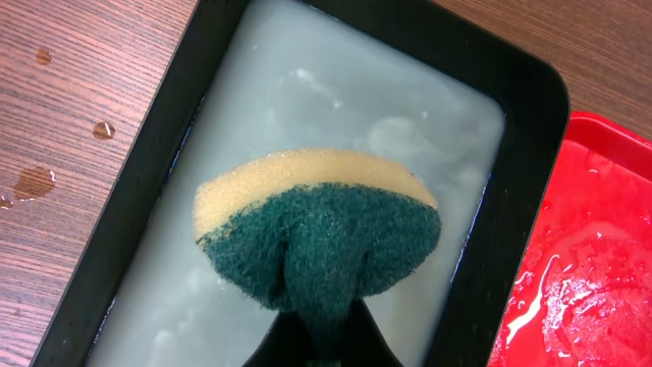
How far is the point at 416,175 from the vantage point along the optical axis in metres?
0.20

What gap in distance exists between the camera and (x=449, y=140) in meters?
0.20

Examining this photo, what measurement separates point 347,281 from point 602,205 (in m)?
0.23

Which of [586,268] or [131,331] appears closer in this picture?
[131,331]

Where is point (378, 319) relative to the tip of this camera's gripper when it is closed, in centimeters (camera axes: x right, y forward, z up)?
(3.1, 9.4, -4.4)

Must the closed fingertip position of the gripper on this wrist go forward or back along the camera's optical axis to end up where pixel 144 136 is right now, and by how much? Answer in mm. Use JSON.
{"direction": "forward", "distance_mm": 43}

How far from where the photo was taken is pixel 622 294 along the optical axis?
0.714 feet

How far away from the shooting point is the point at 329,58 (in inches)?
7.47

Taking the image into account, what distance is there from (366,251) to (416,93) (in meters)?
0.14

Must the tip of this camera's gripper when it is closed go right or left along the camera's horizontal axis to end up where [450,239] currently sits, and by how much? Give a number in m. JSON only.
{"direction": "right", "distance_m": 0.075}

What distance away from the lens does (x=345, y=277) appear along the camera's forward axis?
75mm

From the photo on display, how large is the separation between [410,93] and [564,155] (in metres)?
0.11

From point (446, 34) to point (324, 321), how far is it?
15.9cm

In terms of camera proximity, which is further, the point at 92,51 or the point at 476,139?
the point at 476,139

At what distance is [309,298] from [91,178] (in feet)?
0.51

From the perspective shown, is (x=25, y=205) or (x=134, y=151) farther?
(x=25, y=205)

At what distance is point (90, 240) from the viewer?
0.13m

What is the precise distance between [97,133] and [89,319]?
3.63 inches

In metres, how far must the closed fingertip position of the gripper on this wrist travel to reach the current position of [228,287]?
0.10

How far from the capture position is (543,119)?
0.588 ft

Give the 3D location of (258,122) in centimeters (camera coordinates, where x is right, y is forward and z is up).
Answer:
(-3.8, 18.2, 3.4)

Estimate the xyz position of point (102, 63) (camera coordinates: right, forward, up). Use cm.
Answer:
(-11.9, 17.3, 6.4)

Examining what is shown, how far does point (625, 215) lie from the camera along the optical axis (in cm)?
22.0

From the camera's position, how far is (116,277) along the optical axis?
161 mm

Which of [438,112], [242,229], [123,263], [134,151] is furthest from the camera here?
[438,112]

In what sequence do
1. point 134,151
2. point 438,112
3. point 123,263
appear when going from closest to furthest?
point 134,151 → point 123,263 → point 438,112

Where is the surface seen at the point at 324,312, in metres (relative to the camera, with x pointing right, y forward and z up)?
(-0.001, 0.074, -0.029)
